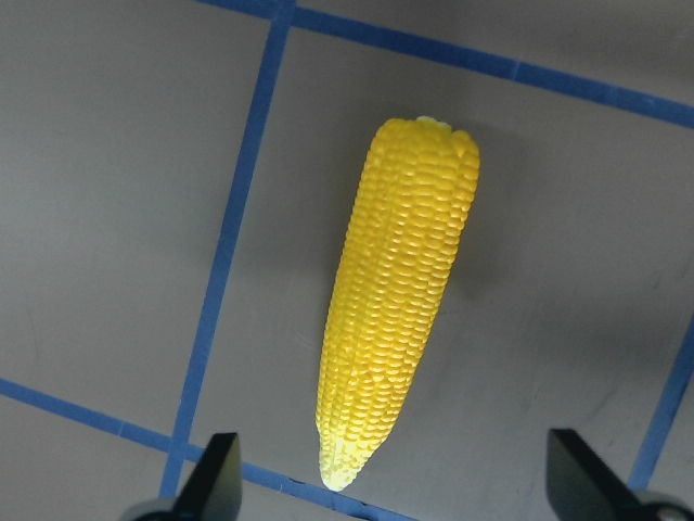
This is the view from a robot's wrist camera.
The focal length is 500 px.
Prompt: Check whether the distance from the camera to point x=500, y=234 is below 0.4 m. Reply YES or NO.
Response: YES

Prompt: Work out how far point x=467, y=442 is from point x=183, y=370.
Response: approx. 0.157 m

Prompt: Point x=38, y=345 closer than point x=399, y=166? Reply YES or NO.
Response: NO

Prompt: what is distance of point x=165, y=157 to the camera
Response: approx. 0.262 m

